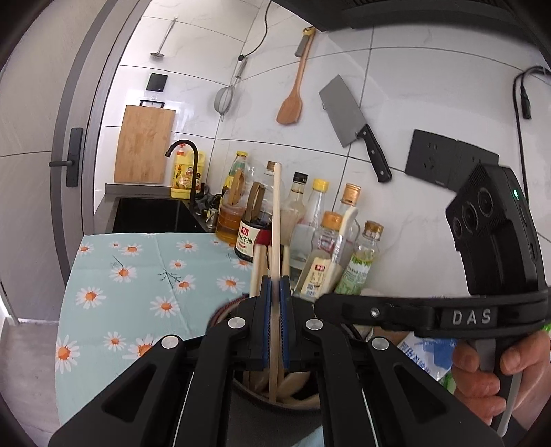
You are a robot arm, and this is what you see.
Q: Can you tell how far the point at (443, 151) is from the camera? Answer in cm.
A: It's roughly 25.6 cm from the lens.
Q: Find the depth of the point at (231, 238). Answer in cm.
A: Maybe 60.8 cm.
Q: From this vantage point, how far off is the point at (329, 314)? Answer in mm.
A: It's roughly 121 mm from the lens.
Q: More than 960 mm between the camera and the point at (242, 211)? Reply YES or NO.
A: NO.
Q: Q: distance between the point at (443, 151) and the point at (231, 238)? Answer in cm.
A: Estimated: 56.1 cm.
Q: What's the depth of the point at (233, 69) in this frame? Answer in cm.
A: It's roughly 85.0 cm from the lens.
